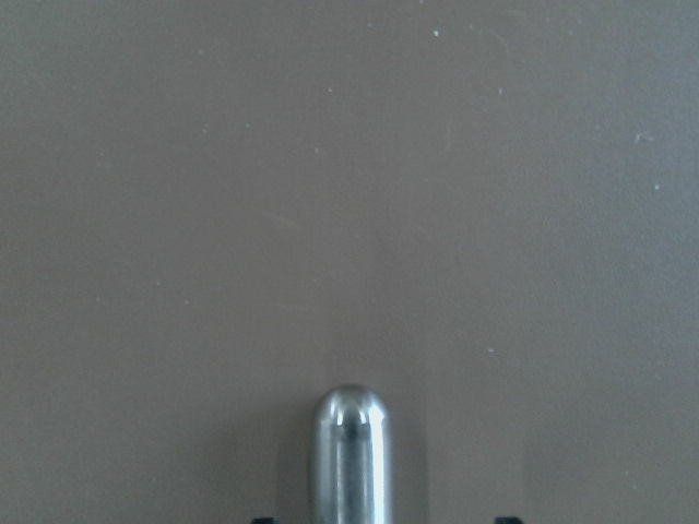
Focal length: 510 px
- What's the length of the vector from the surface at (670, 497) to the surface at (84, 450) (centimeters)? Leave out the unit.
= 19.1
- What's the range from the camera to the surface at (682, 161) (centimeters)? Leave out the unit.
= 16.7
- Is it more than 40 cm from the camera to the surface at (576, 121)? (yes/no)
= No
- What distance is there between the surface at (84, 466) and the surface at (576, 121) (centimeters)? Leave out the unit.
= 19.3
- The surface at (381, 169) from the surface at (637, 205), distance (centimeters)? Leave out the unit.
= 8.5
